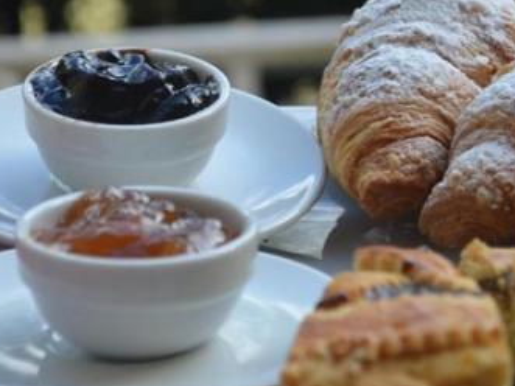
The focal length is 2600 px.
the white ceramic bowl at (x=137, y=284) grasp width: 7 cm
